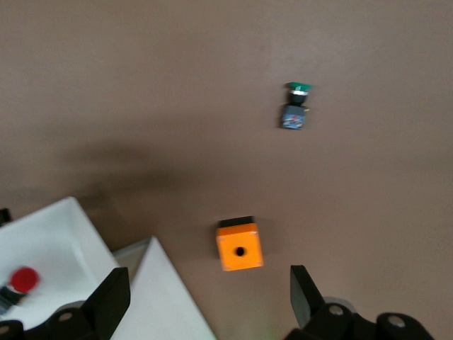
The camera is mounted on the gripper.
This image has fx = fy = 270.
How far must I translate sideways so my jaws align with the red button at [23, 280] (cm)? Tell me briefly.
Looks like 29.7cm left.
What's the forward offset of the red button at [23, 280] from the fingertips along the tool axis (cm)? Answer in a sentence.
It's 23.5cm.
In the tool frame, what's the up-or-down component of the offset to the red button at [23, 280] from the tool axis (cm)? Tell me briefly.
13.3cm down in the wrist view.
